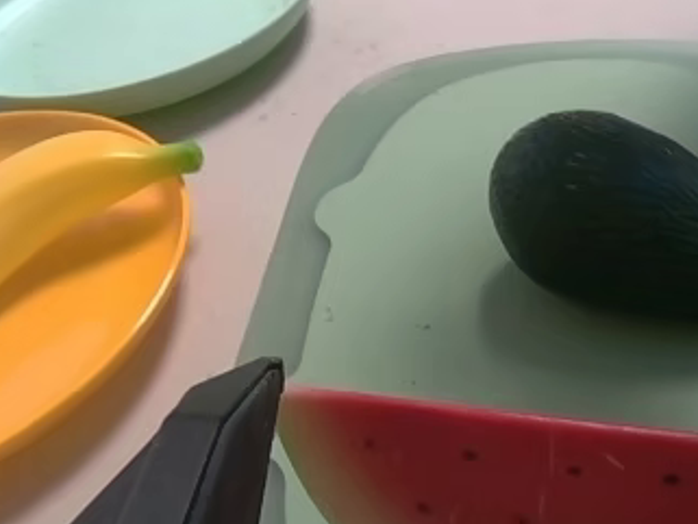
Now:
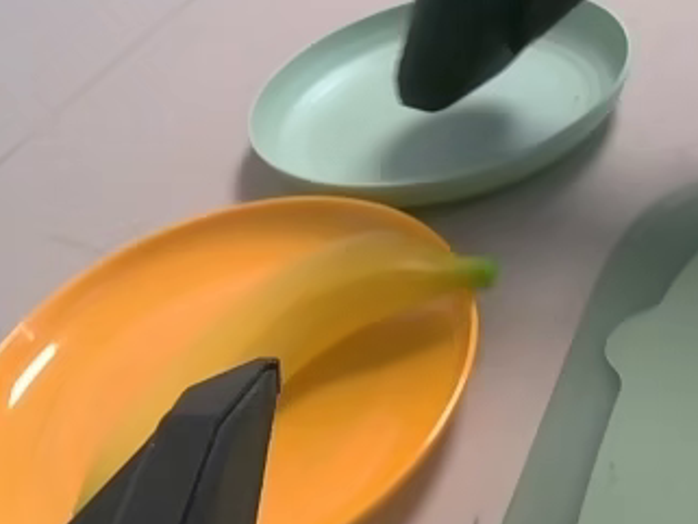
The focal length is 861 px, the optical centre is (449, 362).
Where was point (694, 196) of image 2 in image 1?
[385, 82]
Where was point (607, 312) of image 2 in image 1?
[313, 185]
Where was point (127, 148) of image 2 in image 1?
out of view
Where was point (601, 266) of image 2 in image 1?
[305, 149]
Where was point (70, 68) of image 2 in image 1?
out of view
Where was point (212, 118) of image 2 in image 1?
out of view
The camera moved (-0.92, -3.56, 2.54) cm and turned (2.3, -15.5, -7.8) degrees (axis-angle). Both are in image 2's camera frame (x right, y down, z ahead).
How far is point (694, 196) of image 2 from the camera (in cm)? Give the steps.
Match in image 1: (385, 82)
Lens distortion: small
With the camera's turn undone = (385, 82) rotated by (-2.3, 15.5, 7.8) degrees = (656, 124)
Disparity in y = 124 - 196 = -72 px
Pixels from centre = 124 - 362 = -238 px
Depth = (focal length * move down - pixels from centre * move ahead) / disparity = (861 * (-3.56) - (-238) * 2.54) / (-72) = (-3065.16 - (-604.52)) / (-72) = -2460.64 / (-72) = 34.2 cm
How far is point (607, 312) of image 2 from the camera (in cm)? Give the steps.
Match in image 1: (313, 185)
Lens distortion: small
With the camera's turn undone = (313, 185) rotated by (-2.3, 15.5, 7.8) degrees = (570, 220)
Disparity in y = 220 - 312 = -92 px
Pixels from centre = 220 - 362 = -142 px
Depth = (focal length * move down - pixels from centre * move ahead) / disparity = (861 * (-3.56) - (-142) * 2.54) / (-92) = (-3065.16 - (-360.68)) / (-92) = -2704.48 / (-92) = 29.4 cm
